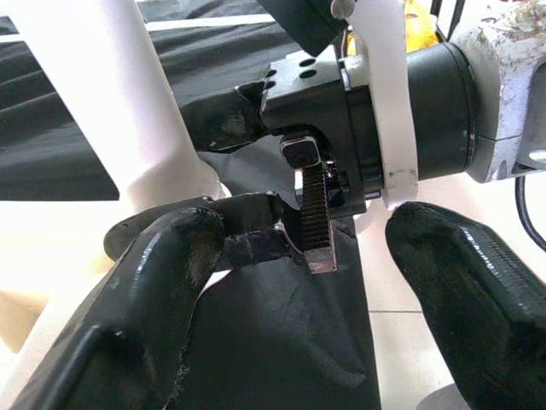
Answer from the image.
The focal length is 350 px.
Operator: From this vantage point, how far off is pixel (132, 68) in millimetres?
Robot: Approx. 113mm
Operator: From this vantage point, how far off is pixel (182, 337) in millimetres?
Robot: Approx. 73mm
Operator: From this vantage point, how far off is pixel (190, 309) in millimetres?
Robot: Approx. 78mm
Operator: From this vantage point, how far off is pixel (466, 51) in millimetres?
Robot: Approx. 104mm
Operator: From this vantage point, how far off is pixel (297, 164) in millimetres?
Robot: Approx. 120mm
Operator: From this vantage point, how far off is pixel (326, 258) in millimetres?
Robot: Approx. 109mm
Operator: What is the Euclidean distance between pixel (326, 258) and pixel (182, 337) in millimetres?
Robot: Approx. 52mm
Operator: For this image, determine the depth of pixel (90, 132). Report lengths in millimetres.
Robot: Approx. 122mm
